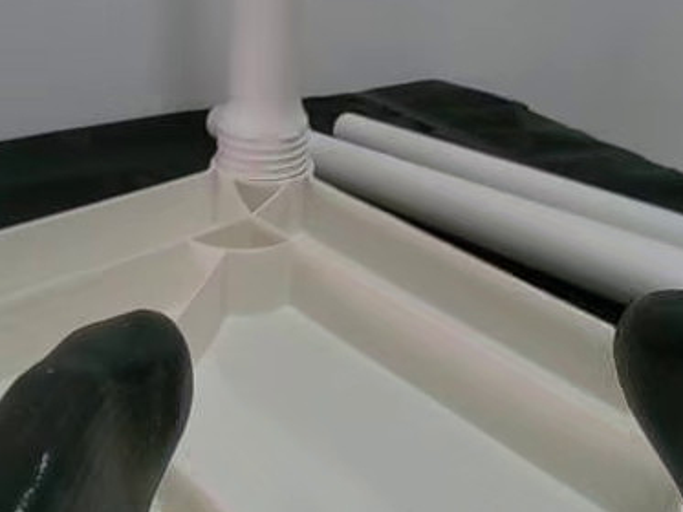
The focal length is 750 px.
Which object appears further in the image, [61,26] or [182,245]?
[61,26]

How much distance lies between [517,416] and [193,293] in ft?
0.474

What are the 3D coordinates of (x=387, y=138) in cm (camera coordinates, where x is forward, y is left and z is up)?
(51.1, -3.1, 8.1)

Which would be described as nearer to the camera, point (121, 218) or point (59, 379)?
point (59, 379)

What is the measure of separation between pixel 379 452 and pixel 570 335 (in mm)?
92

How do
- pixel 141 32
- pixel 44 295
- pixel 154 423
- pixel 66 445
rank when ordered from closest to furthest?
1. pixel 66 445
2. pixel 154 423
3. pixel 44 295
4. pixel 141 32

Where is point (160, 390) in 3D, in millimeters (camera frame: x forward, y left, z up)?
(88, 22, -16)

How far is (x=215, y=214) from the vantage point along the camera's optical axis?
1.161 ft

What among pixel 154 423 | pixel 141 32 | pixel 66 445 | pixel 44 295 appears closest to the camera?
pixel 66 445

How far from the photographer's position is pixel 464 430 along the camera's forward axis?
28.8 cm

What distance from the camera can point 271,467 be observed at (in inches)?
10.46

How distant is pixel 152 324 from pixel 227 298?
0.781 feet

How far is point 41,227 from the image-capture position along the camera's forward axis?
11.69 inches

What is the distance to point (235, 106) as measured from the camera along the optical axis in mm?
343

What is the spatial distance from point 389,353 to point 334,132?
0.264 meters

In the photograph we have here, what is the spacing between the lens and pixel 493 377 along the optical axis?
29.1 cm

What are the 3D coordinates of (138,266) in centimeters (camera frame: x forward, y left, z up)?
(31.7, 8.8, -0.5)

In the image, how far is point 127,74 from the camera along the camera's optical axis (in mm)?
522

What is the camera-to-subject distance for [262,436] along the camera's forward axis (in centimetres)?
27.9

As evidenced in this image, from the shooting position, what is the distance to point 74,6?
47.8cm

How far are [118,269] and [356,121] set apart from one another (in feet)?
0.870

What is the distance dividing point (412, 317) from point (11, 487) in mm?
266

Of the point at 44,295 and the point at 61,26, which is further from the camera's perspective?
the point at 61,26
